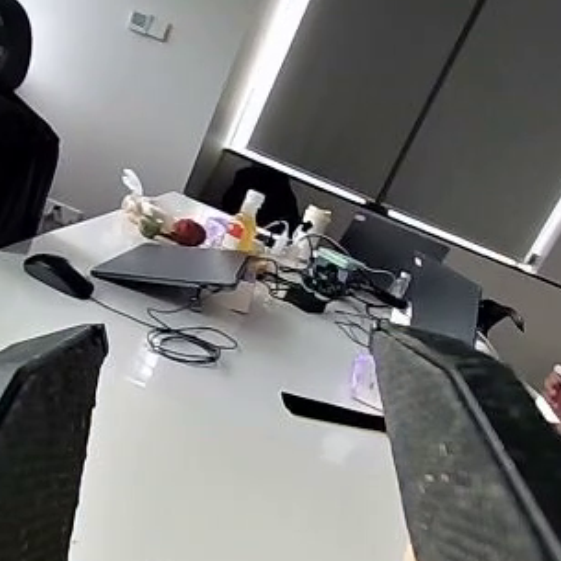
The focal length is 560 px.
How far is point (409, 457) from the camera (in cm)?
8.3
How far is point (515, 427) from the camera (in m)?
0.06
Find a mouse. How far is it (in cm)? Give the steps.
Pixel: (50, 269)
Endpoints: (28, 257), (92, 289)
Size in the image = sqrt((92 - 28)**2 + (289 - 257)**2) = 72 px
Real size ~ 10.5 cm
Distance = focal length * real size / size in the image = 560 * 10.5 / 72 = 81.7 cm
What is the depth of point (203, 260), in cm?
105.5
